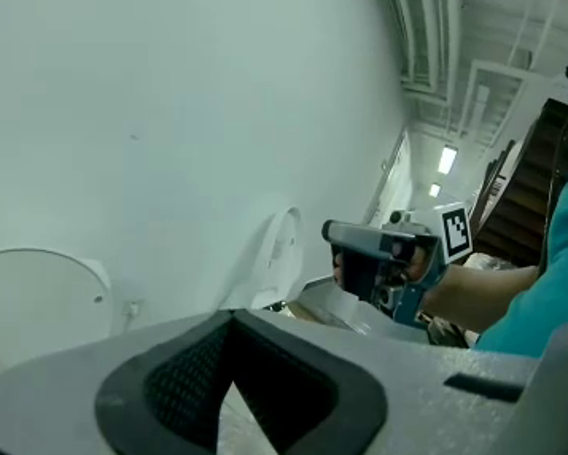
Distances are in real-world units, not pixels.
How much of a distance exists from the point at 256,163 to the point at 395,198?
3672 mm

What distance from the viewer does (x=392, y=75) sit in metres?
1.874

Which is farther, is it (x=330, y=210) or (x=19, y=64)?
(x=330, y=210)

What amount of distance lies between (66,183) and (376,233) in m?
0.664

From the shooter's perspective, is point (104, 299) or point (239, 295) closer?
point (104, 299)

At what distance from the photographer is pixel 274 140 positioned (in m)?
0.999

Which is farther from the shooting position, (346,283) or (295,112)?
(295,112)

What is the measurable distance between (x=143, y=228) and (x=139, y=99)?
0.402 meters

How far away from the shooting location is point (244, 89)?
0.749 m

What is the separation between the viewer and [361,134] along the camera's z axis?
1.793 meters

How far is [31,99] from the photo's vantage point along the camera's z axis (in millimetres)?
286

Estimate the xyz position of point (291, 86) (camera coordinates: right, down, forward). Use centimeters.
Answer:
(5.5, -59.6, 93.4)

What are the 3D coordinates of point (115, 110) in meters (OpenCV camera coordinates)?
(-0.410, -0.288, 0.455)

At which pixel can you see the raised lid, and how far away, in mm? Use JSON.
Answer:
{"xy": [21, 309], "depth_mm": 282}

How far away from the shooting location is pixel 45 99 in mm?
311

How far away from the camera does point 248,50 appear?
681 mm

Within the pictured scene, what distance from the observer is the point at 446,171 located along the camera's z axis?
13.480ft

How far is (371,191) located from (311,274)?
1.182m
